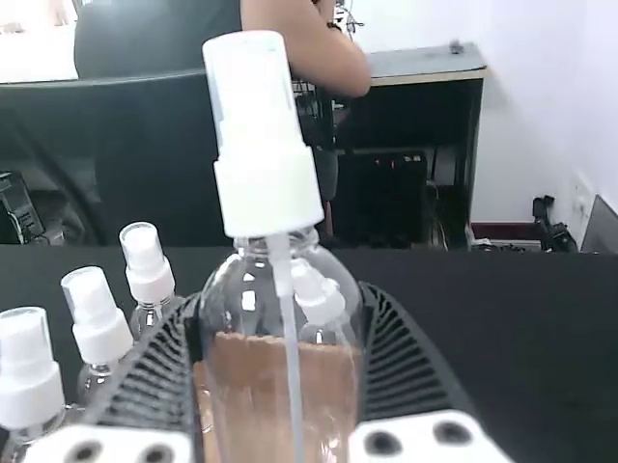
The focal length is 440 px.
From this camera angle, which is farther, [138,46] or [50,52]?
[50,52]

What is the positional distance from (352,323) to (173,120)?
0.623 metres

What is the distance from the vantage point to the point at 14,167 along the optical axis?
2258 millimetres

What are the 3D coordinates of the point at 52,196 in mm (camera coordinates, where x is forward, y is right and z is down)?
(2365, -1343, -162)

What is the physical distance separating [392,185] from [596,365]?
1.357 m

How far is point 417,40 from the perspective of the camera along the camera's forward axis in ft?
5.988

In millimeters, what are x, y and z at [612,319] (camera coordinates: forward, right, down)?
(331, 234, 70)

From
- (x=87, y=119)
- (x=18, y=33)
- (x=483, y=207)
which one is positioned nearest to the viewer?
(x=87, y=119)

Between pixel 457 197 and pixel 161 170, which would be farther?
pixel 457 197

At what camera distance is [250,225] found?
0.355ft

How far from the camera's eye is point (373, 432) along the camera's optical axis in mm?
78

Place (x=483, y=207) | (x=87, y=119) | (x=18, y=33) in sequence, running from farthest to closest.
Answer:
(x=18, y=33) → (x=483, y=207) → (x=87, y=119)

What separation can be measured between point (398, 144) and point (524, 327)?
1403 millimetres

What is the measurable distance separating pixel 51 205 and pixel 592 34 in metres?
2.484

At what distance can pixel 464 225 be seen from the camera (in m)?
1.765

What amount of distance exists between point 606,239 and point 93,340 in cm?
127.5

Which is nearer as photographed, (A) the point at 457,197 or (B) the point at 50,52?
(A) the point at 457,197

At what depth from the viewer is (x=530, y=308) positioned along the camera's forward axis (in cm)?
35.4

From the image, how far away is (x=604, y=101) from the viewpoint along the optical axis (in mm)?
1148

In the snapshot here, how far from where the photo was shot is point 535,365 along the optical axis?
30.3cm

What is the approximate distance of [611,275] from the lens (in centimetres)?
37.6

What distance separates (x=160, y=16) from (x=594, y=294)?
0.708 metres

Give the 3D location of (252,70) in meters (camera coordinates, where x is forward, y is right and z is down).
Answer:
(0.106, -0.012, -0.038)
